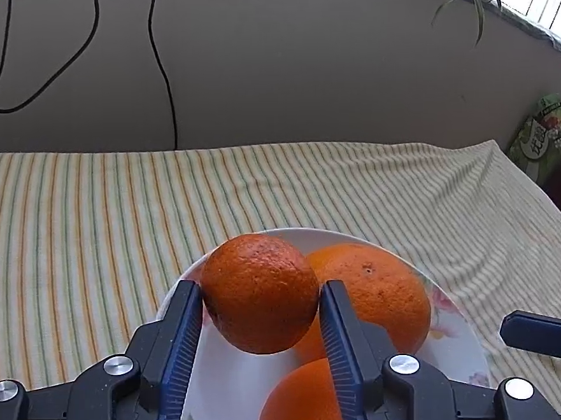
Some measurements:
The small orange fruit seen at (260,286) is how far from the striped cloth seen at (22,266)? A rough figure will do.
Just about 167 millimetres.

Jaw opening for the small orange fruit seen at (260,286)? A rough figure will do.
About 32 millimetres.

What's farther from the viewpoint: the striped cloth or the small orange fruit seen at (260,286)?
It would be the striped cloth.

